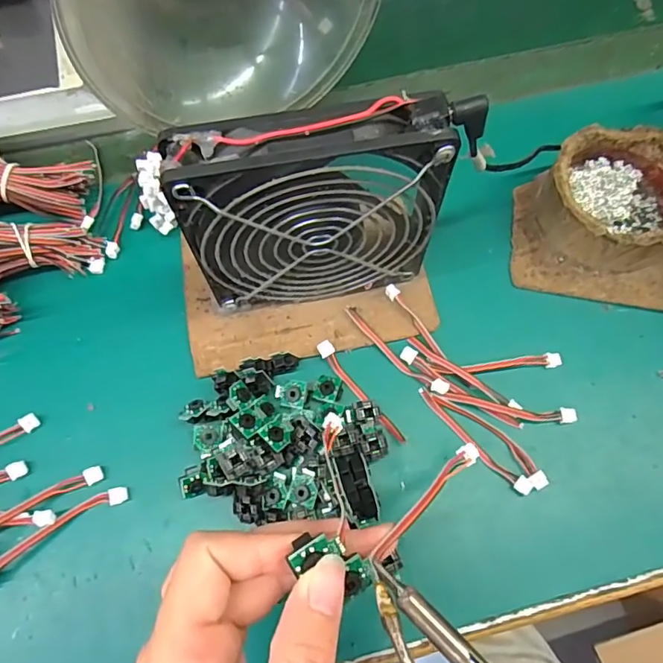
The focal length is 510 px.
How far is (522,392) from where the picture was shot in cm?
28.6

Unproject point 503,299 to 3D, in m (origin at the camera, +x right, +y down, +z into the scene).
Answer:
(0.104, -0.019, 0.308)

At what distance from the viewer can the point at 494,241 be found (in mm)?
322

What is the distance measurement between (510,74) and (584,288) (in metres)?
0.18

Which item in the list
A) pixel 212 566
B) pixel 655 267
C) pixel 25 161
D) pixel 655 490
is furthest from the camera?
pixel 25 161

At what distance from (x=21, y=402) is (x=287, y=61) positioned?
26.4 centimetres

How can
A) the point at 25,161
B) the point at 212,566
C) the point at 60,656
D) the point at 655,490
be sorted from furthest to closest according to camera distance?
the point at 25,161 → the point at 655,490 → the point at 60,656 → the point at 212,566

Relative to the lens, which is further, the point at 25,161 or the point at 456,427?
the point at 25,161

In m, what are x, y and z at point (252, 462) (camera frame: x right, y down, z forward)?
(-0.040, 0.066, 0.257)

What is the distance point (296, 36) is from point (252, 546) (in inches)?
12.01

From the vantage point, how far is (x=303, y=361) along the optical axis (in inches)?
11.44

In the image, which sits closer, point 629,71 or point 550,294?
point 550,294

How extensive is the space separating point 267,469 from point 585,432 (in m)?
0.17

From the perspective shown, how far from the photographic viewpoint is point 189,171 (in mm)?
197

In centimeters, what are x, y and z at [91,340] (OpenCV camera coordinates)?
(-14.2, 0.6, 30.2)

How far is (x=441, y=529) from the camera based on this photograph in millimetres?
262

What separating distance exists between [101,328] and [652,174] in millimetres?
356

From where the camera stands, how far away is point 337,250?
25.8 cm

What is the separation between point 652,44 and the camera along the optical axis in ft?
1.25

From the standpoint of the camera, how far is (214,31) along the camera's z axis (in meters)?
0.33

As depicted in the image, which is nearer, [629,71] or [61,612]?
[61,612]

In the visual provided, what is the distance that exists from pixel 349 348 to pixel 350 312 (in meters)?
0.02

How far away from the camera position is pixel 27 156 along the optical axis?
1.147 ft
